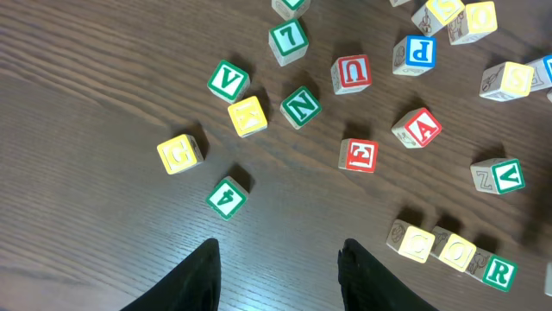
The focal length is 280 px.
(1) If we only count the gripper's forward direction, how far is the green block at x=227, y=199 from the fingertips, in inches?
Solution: About 5.9 in along the axis.
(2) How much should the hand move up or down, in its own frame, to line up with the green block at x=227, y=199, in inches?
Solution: Go 3.2 in down.
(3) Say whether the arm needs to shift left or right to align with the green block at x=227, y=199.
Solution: Left, as far as I can tell.
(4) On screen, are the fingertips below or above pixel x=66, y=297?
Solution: The fingertips appear above pixel x=66, y=297 in the image.
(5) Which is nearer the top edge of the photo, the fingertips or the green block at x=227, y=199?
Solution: The green block at x=227, y=199 is nearer the top of the photo than the fingertips.
